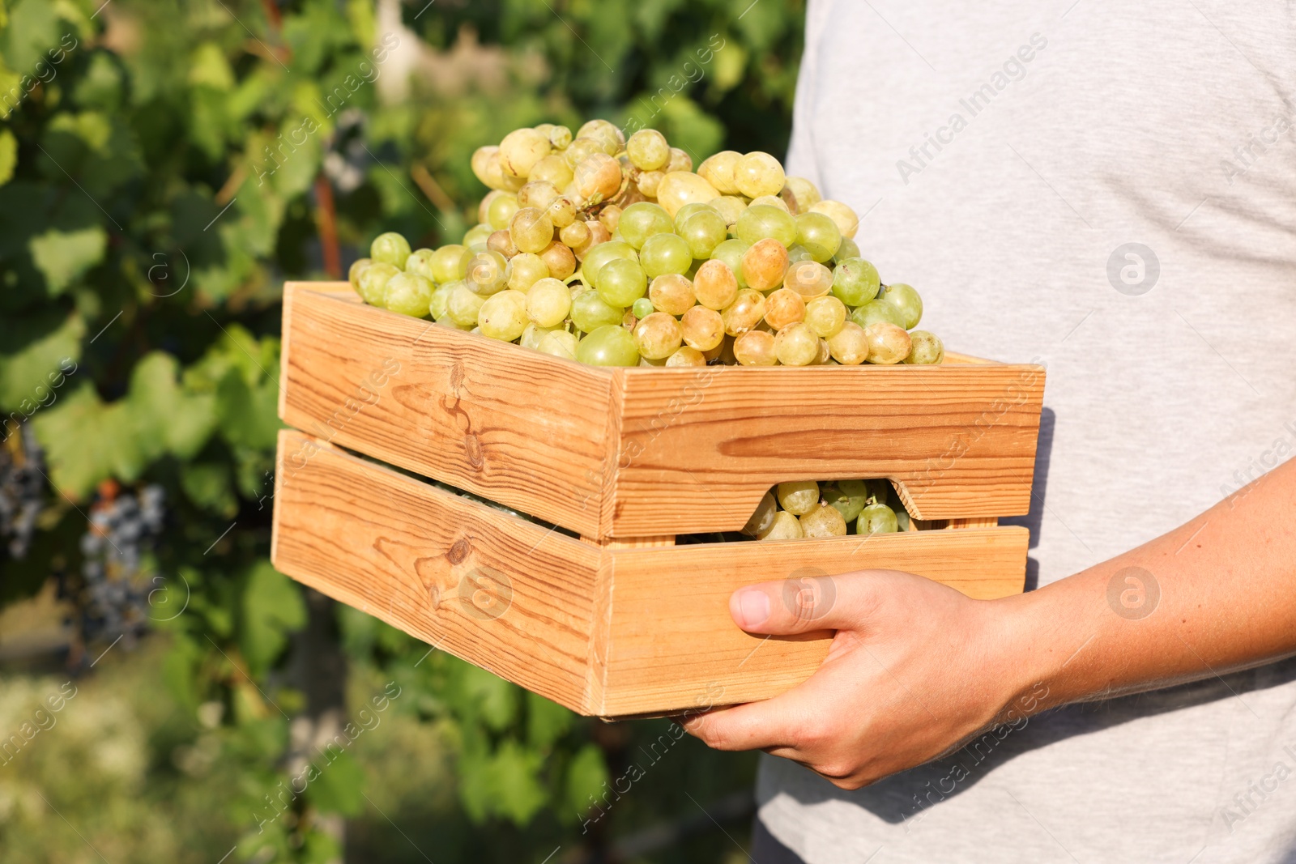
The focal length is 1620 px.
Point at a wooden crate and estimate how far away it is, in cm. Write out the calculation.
Position in the image: (619, 495)
Edges: (276, 485), (1023, 511)
Span in pixels = sqrt((1023 - 276)**2 + (511 - 485)**2) = 747 px
Actual span ~ 35.0 cm
Depth = focal length * actual span / span in pixels = 1620 * 35.0 / 747 = 75.9 cm
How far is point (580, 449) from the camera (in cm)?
71.2
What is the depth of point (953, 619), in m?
0.756
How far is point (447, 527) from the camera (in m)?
0.785
